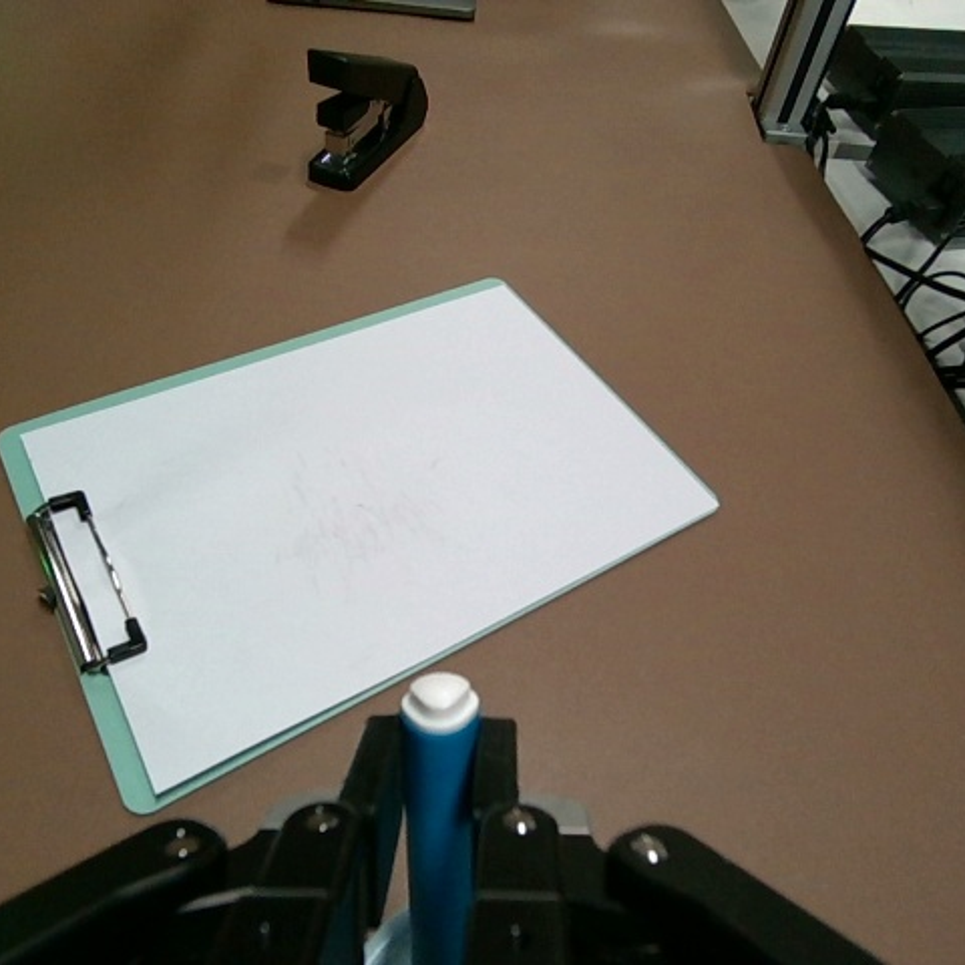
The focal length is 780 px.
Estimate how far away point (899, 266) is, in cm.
55.7
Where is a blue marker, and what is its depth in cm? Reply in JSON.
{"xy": [439, 708], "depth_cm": 14.1}
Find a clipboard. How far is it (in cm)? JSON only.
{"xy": [399, 513], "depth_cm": 38.8}
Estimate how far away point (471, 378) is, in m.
0.455
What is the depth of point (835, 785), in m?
0.324
